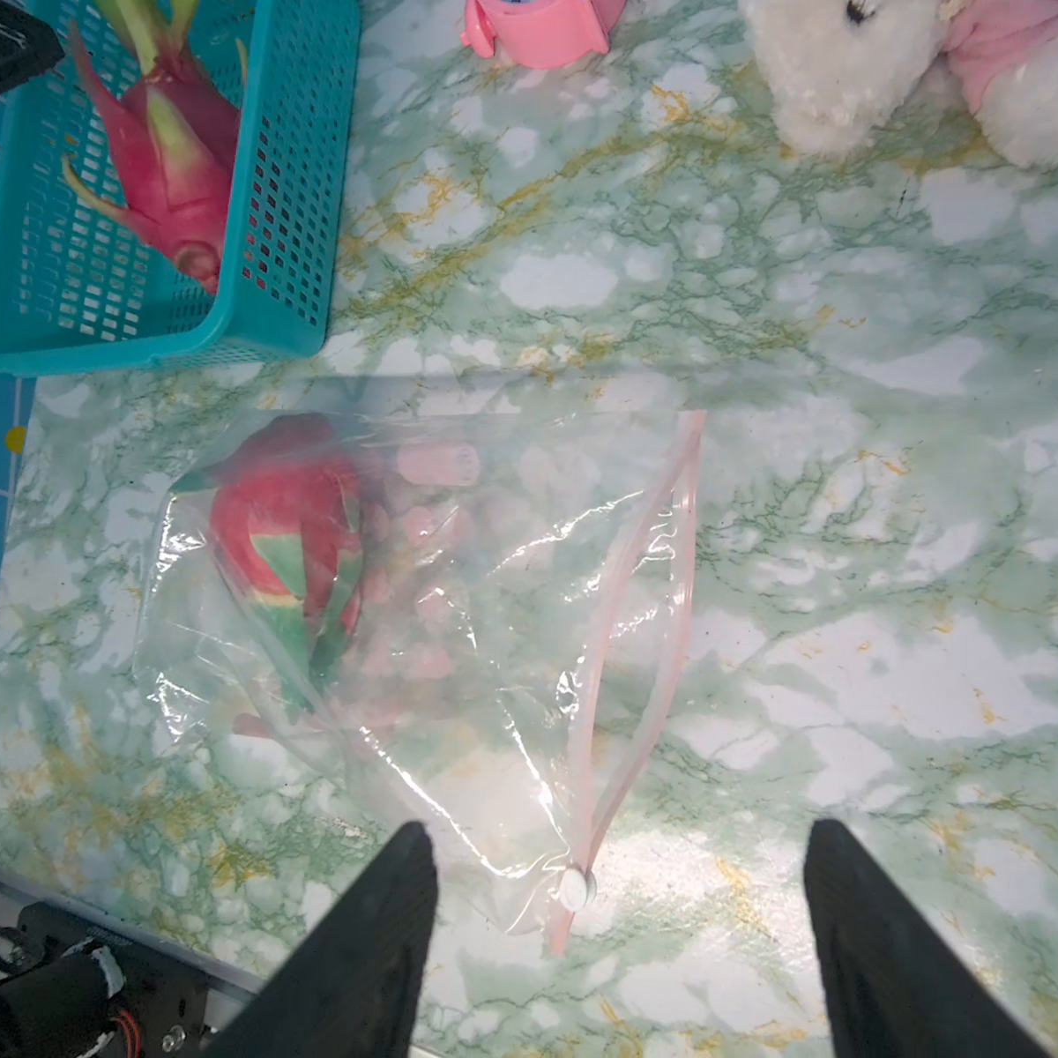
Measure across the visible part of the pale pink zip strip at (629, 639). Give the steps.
Actual size ≈ 5.4 cm
Edges: (592, 631), (686, 651)
Apparent size = √((686 − 592)² + (651 − 631)²) = 96 px
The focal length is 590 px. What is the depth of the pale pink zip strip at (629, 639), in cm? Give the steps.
Distance from the camera = focal length × actual size / apparent size = 590 × 5.4 / 96 = 33.2 cm
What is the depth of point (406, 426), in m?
0.410
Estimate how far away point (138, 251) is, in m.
0.521
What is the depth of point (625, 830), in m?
0.330
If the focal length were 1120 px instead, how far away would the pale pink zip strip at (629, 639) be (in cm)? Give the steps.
Distance from the camera = focal length × actual size / apparent size = 1120 × 5.4 / 96 = 63.0 cm
